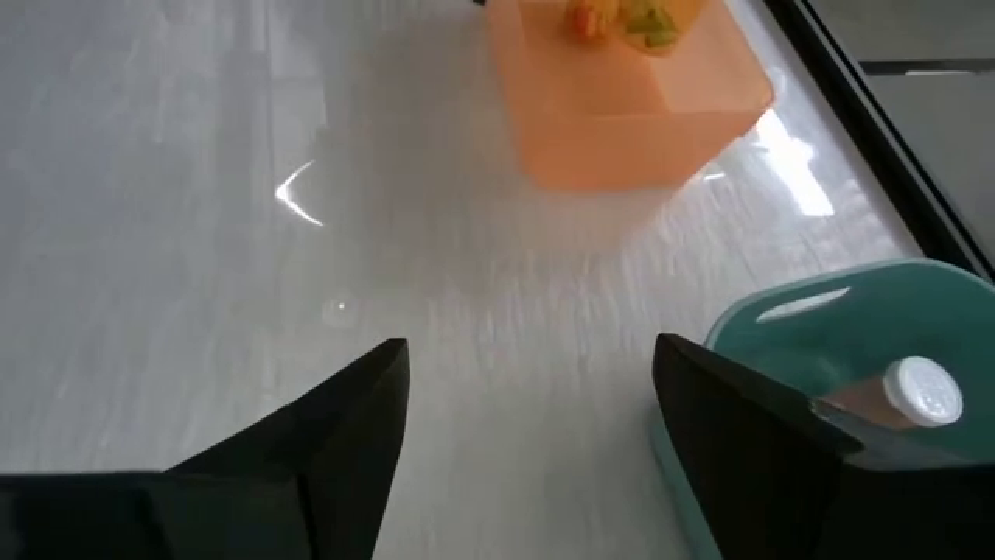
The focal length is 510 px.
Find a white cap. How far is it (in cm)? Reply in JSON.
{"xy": [924, 395], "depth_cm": 18.7}
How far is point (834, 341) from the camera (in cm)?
24.0
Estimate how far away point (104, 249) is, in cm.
23.4
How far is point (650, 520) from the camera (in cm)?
21.5
